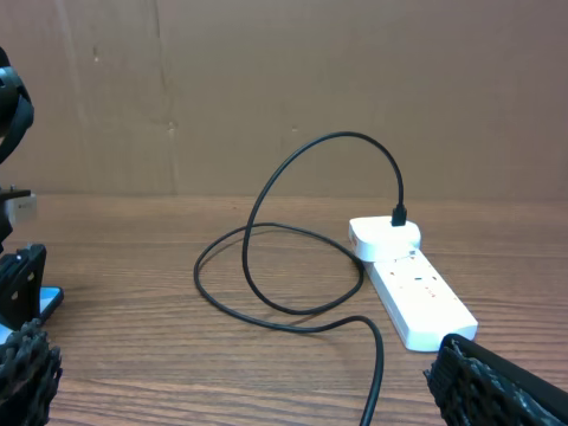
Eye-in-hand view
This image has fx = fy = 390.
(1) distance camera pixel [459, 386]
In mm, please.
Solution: 89 mm
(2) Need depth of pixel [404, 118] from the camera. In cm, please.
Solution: 58.5 cm
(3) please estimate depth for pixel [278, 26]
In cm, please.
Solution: 52.8 cm
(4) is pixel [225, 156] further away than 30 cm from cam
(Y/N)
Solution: Y
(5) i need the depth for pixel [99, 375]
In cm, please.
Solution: 30.2 cm
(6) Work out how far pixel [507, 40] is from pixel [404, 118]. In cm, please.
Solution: 15.9 cm
